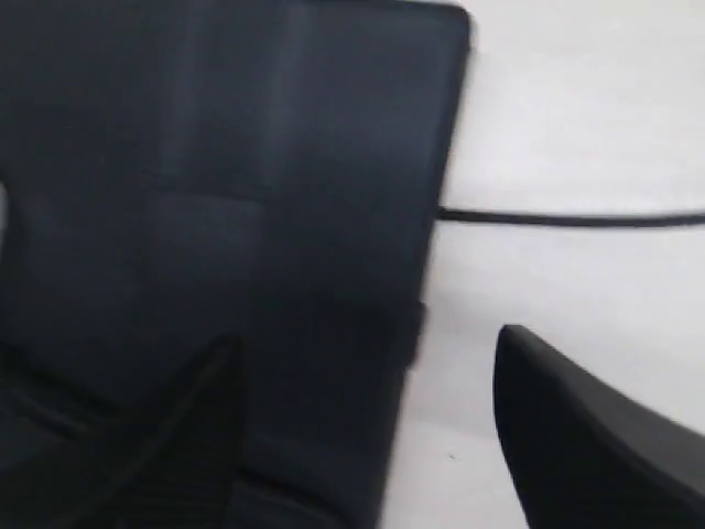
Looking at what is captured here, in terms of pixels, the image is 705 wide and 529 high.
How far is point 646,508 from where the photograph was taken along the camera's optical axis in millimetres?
61

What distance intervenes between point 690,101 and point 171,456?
11.10 inches

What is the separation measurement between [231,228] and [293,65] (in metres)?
0.066

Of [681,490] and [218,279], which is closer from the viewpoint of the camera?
[681,490]

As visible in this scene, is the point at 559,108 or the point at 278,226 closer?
the point at 278,226

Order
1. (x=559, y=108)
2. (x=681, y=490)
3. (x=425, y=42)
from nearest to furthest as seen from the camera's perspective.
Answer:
(x=681, y=490)
(x=425, y=42)
(x=559, y=108)

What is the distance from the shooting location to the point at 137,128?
210 millimetres

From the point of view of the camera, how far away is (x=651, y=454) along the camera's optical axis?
67 mm

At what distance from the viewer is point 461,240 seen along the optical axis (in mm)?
269

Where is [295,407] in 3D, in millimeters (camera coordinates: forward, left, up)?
(218, 22, -66)

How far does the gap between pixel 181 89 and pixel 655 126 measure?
0.717 feet

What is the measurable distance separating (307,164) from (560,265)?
14.0 cm

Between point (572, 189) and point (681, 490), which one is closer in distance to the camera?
point (681, 490)

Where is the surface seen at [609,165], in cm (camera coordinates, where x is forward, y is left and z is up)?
(26.5, -12.5, 3.7)

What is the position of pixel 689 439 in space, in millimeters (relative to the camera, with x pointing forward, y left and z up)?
(72, -44, -26)

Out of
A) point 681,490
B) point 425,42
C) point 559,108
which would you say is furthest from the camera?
point 559,108

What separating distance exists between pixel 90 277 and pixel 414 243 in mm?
128

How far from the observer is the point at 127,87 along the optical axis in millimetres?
208

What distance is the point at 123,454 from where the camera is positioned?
0.070 meters

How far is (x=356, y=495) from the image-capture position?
0.728ft

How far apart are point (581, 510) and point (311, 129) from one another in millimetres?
159

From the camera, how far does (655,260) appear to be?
268 millimetres

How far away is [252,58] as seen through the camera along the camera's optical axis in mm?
206
